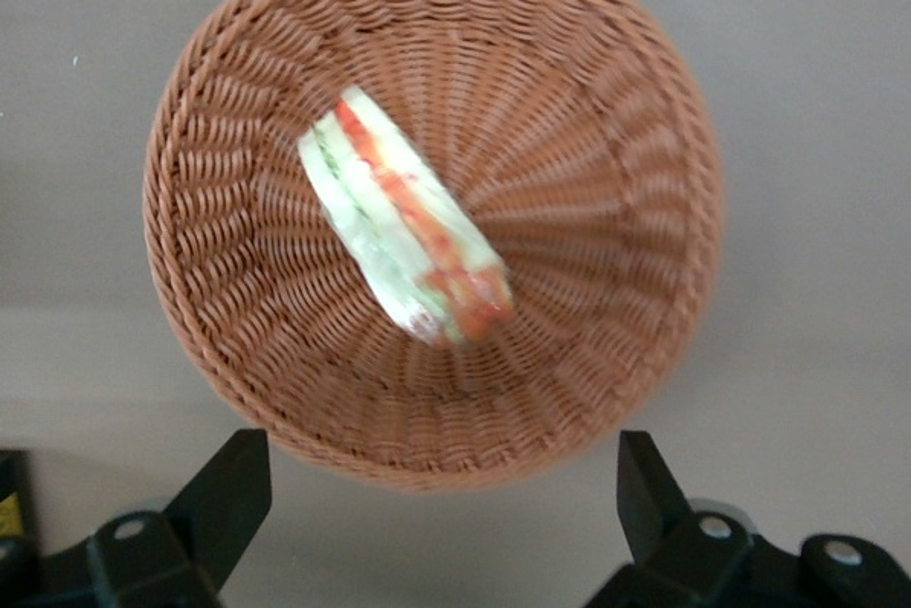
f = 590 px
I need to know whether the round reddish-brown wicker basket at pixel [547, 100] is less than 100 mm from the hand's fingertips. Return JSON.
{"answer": false}
